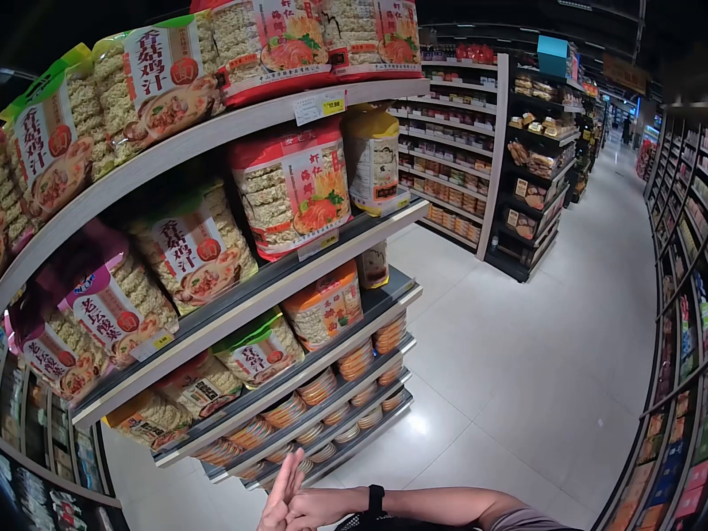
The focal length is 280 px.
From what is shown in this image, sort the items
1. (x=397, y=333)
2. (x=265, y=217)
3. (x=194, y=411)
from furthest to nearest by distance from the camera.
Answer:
(x=397, y=333) → (x=194, y=411) → (x=265, y=217)

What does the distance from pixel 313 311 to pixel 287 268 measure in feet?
0.481

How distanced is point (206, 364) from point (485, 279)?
2200 mm

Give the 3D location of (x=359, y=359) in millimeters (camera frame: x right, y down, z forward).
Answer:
(18, 318, 894)

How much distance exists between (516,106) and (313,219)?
180.5 cm

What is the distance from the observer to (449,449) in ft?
4.147

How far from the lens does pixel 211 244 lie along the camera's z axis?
42.0 centimetres

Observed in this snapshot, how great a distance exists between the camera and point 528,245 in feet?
6.208

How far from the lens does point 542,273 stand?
208.4cm

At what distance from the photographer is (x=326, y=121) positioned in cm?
40.8

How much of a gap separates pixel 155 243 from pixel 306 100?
326 mm

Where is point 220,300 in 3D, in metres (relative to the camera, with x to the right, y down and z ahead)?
(-0.249, 0.063, 0.467)

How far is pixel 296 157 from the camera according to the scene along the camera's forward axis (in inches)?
15.72

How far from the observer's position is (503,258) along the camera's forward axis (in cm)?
220.9

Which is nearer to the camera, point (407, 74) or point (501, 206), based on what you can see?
point (407, 74)

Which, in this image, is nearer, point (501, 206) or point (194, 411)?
point (194, 411)

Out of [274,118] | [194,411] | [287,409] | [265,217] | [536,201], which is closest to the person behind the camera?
[274,118]

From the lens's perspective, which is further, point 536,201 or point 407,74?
point 536,201

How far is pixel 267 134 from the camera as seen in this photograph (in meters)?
0.366

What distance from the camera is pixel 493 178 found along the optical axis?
1836 millimetres

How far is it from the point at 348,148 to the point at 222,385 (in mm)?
622

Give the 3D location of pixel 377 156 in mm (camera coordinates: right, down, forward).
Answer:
(45, -221, 526)

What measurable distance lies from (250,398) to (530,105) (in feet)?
7.386
